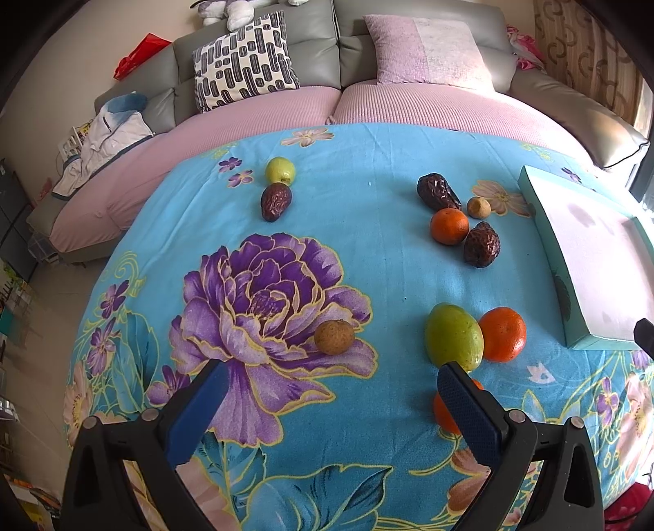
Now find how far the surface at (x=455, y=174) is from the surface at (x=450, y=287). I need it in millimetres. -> 182 millimetres
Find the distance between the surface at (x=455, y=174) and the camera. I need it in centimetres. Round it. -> 27 centimetres
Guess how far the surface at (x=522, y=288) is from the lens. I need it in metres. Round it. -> 0.17 metres
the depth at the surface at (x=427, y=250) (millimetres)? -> 209 millimetres
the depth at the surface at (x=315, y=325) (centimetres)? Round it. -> 19 centimetres
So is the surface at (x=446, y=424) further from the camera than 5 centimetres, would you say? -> yes
